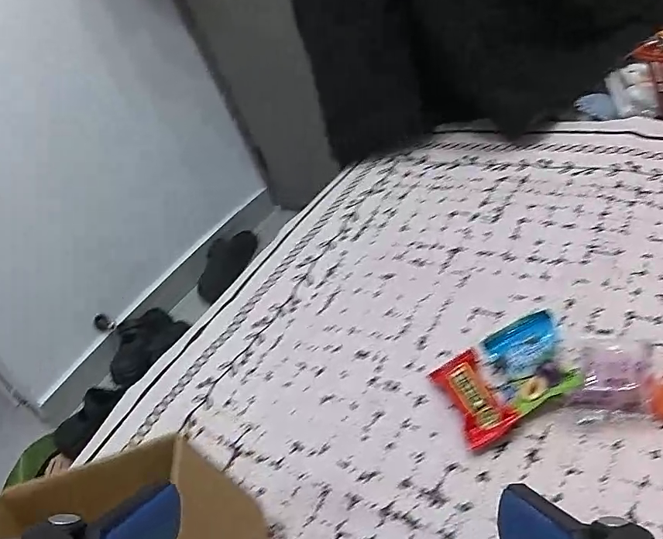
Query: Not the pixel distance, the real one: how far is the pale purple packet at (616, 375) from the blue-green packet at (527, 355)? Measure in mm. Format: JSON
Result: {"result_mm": 54}
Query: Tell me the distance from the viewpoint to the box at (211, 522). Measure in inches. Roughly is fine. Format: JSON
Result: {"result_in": 10}
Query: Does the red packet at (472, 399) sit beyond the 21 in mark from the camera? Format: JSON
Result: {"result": false}
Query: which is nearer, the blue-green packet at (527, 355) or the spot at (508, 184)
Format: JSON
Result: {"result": "blue-green packet at (527, 355)"}
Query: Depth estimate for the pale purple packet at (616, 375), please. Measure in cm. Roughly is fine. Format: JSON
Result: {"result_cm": 28}
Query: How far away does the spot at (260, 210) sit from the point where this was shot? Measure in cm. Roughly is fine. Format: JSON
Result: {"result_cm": 171}
